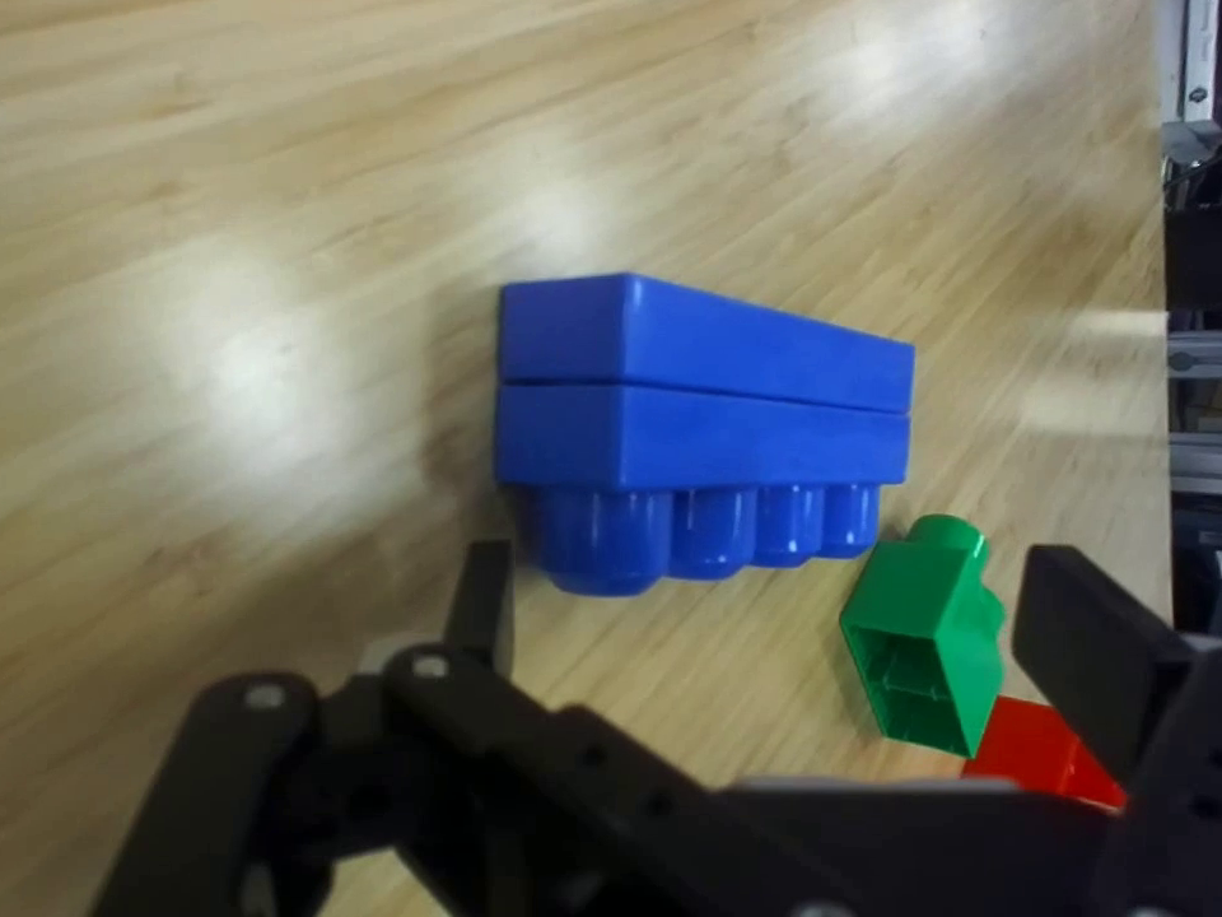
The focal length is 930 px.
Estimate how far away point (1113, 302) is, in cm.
58.9
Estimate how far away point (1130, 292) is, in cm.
62.5
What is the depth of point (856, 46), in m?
0.30
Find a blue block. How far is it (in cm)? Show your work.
Location: (633, 329)
Opposite edges: (703, 391), (711, 295)
Apparent span = √((711 - 703)² + (391 - 295)²) = 96 px
Actual span ≈ 1.9 cm
Distance = focal length · actual span / apparent span = 930 · 1.9 / 96 = 18.4 cm
